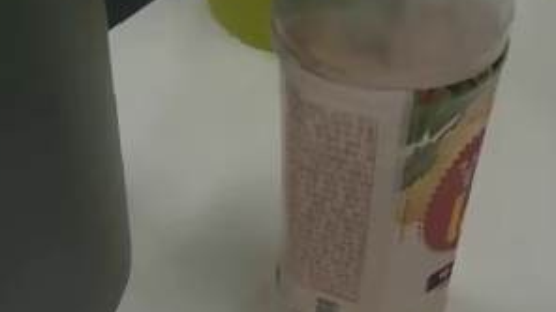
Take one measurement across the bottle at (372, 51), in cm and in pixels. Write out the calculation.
Real size ≈ 6.1 cm
Opposite edges: (278, 51), (506, 51)
Size in the image = 506 - 278 = 228 px
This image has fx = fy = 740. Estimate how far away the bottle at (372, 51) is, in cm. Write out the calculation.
Distance from the camera = focal length × real size / size in the image = 740 × 6.1 / 228 = 19.8 cm
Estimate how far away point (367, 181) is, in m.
0.216
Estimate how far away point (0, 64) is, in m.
0.195
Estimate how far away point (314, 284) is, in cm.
26.4
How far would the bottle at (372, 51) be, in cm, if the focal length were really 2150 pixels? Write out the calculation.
Distance from the camera = focal length × real size / size in the image = 2150 × 6.1 / 228 = 57.5 cm
